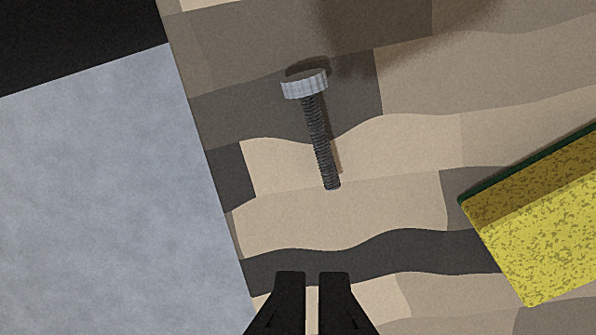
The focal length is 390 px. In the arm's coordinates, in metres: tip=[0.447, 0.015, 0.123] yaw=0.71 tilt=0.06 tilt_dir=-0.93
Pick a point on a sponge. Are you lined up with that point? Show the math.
Sponge: pixel (541, 219)
Going straight down, the gripper lands at: (314, 140)
Offset right in the image ≈ 0.116 m
Offset up in the image ≈ -0.032 m
Image right, in the arm's axes = (cos(yaw), sin(yaw)) = (cos(0.71), sin(0.71)) = (0.758, 0.652)
Image up, in the arm's axes = (-sin(yaw), cos(yaw)) = (-0.652, 0.758)
Move = offset right * image right + offset up * image up = 0.116 * (0.758, 0.652) + (-0.032) * (-0.652, 0.758) = (0.109, 0.051) m
Target = tip + move = (0.447, 0.015) + (0.109, 0.051) = (0.556, 0.066) m
Length of the move = sqrt(0.109^2 + 0.051^2) = 0.120 m
Lined up (within 0.02 m)? 0.120 >= 0.02, so no
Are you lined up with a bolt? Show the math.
Bolt: pixel (304, 89)
Going straight down, the gripper lands at: (314, 140)
Offset right in the image ≈ -0.005 m
Offset up in the image ≈ 0.031 m
Image right, in the arm's axes = (cos(yaw), sin(yaw)) = (cos(0.71), sin(0.71)) = (0.758, 0.652)
Image up, in the arm's axes = (-sin(yaw), cos(yaw)) = (-0.652, 0.758)
Move = offset right * image right + offset up * image up = -0.005 * (0.758, 0.652) + 0.031 * (-0.652, 0.758) = (-0.024, 0.020) m
Target = tip + move = (0.447, 0.015) + (-0.024, 0.020) = (0.423, 0.035) m
Length of the move = sqrt((-0.024)^2 + 0.020^2) = 0.031 m
Lined up (within 0.02 m)? 0.031 >= 0.02, so no
